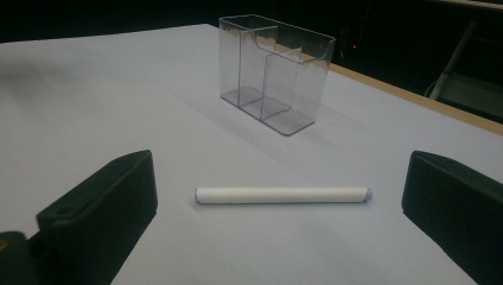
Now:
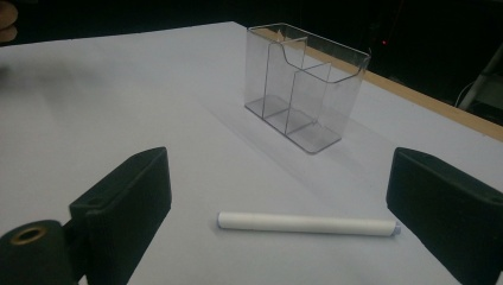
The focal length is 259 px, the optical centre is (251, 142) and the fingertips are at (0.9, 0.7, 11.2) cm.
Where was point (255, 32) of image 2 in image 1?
[226, 22]
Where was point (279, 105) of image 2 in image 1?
[254, 94]
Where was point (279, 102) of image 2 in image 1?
[253, 92]
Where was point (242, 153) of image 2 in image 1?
[219, 138]
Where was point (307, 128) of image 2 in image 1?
[282, 114]
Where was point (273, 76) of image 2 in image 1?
[245, 63]
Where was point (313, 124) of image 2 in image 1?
[287, 109]
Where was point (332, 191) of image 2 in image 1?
[308, 167]
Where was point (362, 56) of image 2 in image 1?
[328, 39]
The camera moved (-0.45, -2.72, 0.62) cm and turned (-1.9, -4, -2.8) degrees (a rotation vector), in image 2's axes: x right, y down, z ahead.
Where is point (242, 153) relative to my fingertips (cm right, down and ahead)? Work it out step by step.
Match in image 1: (219, 138)
Lens distortion: small
Without the rotation = (219, 138) rotated by (1.9, 4, 2.8) degrees = (238, 128)
Disparity in y = 128 − 153 = -25 px
Pixels from centre = 128 − 142 = -14 px
Depth = (focal length × move down − pixels from centre × move ahead) ÷ disparity = (259 × (-2.72) − (-14) × 0.62) ÷ (-25) = (-704.48 − (-8.68)) ÷ (-25) = -695.8 ÷ (-25) = 27.8 cm
Right of the camera = (x − centre x) × depth ÷ focal length = (242 − 251) × 27.8 ÷ 259 = -1.0 cm
Down from the camera = (y − centre y) × depth ÷ focal length = (153 − 142) × 27.8 ÷ 259 = 1.2 cm
Offset = (right, down, depth) − fingertips = (-1.0, 1.2, 27.8) − (0.9, 0.7, 11.2) = (-1.9, 0.5, 16.6) cm
Between the fingers? no
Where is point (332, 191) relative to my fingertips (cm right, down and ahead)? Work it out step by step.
Match in image 1: (308, 167)
Lens distortion: small
Without the rotation = (308, 167) rotated by (1.9, 4, 2.8) degrees = (326, 162)
Disparity in y = 162 − 191 = -29 px
Pixels from centre = 162 − 142 = 20 px
Depth = (focal length × move down − pixels from centre × move ahead) ÷ disparity = (259 × (-2.72) − 20 × 0.62) ÷ (-29) = (-704.48 − 12.4) ÷ (-29) = -716.88 ÷ (-29) = 24.7 cm
Right of the camera = (x − centre x) × depth ÷ focal length = (332 − 251) × 24.7 ÷ 259 = 7.7 cm
Down from the camera = (y − centre y) × depth ÷ focal length = (191 − 142) × 24.7 ÷ 259 = 4.7 cm
Offset = (right, down, depth) − fingertips = (7.7, 4.7, 24.7) − (0.9, 0.7, 11.2) = (6.8, 4.0, 13.5) cm
Between the fingers? no
